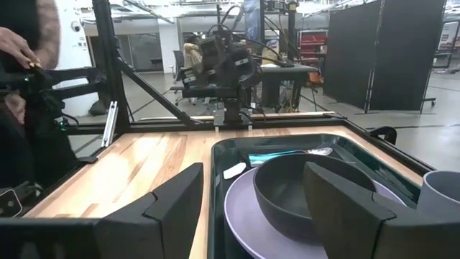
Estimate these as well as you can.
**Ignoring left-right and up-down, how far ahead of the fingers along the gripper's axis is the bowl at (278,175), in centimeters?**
22

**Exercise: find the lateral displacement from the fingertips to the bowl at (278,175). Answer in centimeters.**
6 to the right

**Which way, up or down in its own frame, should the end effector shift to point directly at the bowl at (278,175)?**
down

